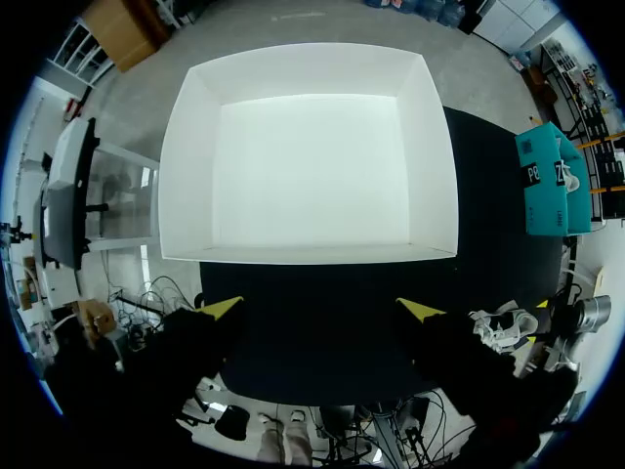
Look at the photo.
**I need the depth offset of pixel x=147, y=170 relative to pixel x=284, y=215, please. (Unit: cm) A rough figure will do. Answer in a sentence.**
Relative to the camera, pixel x=147, y=170 is deeper than pixel x=284, y=215 by 72 centimeters.

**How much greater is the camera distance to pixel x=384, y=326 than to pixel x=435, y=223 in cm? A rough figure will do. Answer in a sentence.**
The additional distance from the camera to pixel x=384, y=326, beyond pixel x=435, y=223, is 9 centimeters.

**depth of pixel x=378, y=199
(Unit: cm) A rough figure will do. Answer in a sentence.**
Pixel x=378, y=199 is at a depth of 35 centimeters.

